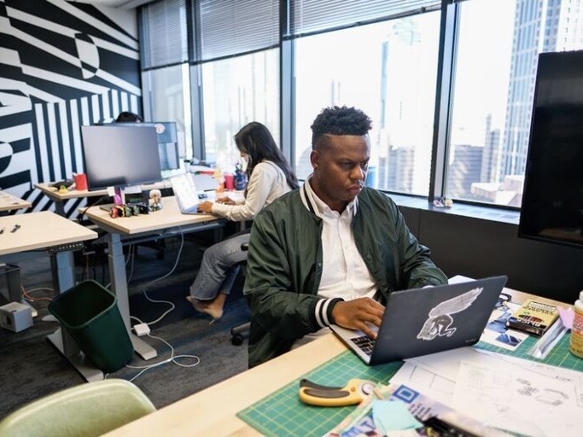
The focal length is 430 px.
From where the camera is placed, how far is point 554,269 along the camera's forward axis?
2.02 metres

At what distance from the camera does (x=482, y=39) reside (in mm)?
2577

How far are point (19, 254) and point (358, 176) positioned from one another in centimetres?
170

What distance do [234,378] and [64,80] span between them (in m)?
5.40

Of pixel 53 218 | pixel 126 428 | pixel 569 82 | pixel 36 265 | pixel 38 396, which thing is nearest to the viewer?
pixel 126 428

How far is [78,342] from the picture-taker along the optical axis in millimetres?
2177

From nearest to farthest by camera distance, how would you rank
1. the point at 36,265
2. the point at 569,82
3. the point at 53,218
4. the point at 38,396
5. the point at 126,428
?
the point at 126,428 → the point at 569,82 → the point at 38,396 → the point at 53,218 → the point at 36,265

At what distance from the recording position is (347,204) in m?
1.44

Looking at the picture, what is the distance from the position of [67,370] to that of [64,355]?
0.47ft

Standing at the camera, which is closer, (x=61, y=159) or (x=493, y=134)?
(x=493, y=134)

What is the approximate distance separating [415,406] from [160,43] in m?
5.57

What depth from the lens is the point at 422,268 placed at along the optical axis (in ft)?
4.62

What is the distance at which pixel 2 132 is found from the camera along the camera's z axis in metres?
4.85

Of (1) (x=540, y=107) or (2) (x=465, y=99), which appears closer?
(1) (x=540, y=107)

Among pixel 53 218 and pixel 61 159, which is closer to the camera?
pixel 53 218

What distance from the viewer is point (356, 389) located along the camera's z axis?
2.83 ft

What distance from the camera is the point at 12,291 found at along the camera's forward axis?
119 inches

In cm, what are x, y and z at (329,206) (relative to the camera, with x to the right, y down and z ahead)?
(13, -4, 143)

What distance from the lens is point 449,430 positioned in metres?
0.74

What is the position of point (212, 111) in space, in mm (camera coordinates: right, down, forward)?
(-892, -1205, 4872)

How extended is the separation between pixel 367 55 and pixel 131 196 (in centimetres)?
199

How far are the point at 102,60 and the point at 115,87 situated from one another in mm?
353

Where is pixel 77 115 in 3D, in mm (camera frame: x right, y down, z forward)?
(-2660, -1277, 5366)
